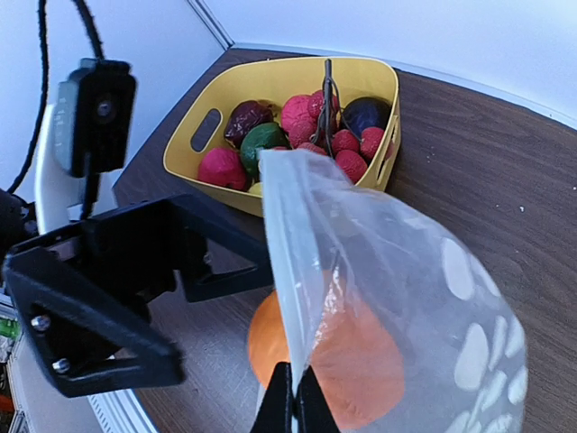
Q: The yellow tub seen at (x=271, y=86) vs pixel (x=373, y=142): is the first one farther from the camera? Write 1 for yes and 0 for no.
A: 1
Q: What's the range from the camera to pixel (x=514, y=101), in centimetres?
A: 35
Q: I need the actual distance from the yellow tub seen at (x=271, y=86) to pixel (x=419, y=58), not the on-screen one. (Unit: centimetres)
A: 25
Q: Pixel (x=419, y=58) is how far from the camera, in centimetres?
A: 44
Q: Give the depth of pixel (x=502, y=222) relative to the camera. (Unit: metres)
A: 0.29
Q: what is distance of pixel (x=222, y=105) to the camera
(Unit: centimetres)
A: 48
